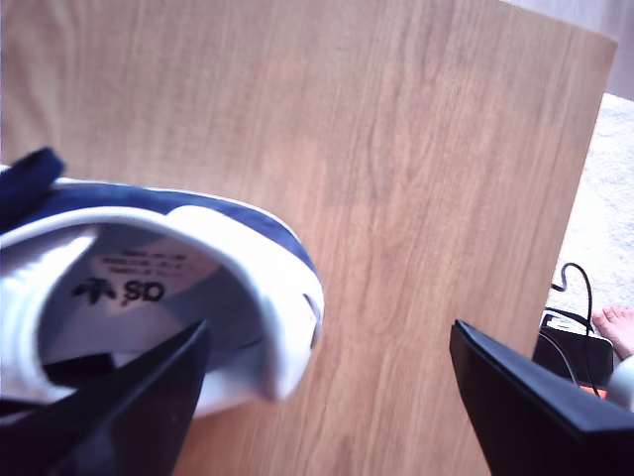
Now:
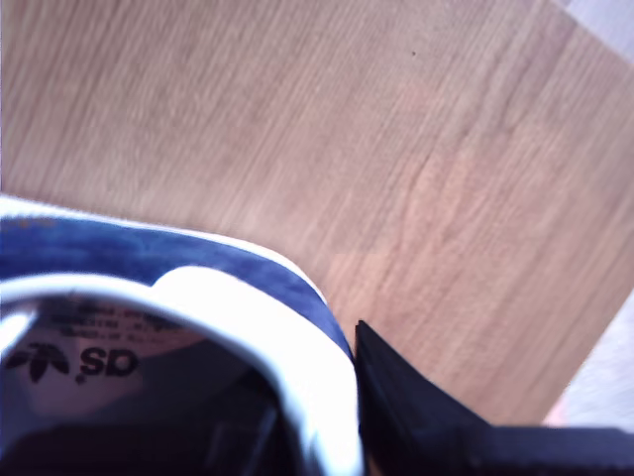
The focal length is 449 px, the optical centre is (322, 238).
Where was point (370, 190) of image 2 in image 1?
[339, 158]
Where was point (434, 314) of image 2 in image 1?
[420, 239]
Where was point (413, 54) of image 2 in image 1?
[339, 49]
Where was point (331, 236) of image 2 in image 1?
[320, 200]
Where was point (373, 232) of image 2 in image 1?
[352, 188]
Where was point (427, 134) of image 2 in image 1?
[369, 103]
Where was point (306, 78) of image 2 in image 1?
[267, 91]
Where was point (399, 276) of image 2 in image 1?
[383, 216]
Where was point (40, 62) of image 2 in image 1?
[85, 137]
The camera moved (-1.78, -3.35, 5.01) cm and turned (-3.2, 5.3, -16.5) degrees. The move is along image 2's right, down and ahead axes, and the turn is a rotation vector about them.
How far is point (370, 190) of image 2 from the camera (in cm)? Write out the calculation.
Same point in image 1: (339, 158)
Lens distortion: small
With the camera's turn undone = (339, 158) rotated by (3.2, -5.3, 16.5) degrees = (324, 135)
Parallax in y = 135 − 190 = -55 px
Pixels from centre = 135 − 238 = -103 px
Depth = (focal length × move down − pixels from centre × move ahead) ÷ parallax = (449 × (-3.35) − (-103) × 5.01) ÷ (-55) = (-1504.15 − (-516.03)) ÷ (-55) = -988.12 ÷ (-55) = 18.0 cm
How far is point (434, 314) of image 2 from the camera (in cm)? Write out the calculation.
Same point in image 1: (420, 239)
Lens distortion: small
With the camera's turn undone = (420, 239) rotated by (3.2, -5.3, 16.5) degrees = (377, 236)
Parallax in y = 236 − 314 = -78 px
Pixels from centre = 236 − 238 = -2 px
Depth = (focal length × move down − pixels from centre × move ahead) ÷ parallax = (449 × (-3.35) − (-2) × 5.01) ÷ (-78) = (-1504.15 − (-10.02)) ÷ (-78) = -1494.13 ÷ (-78) = 19.2 cm
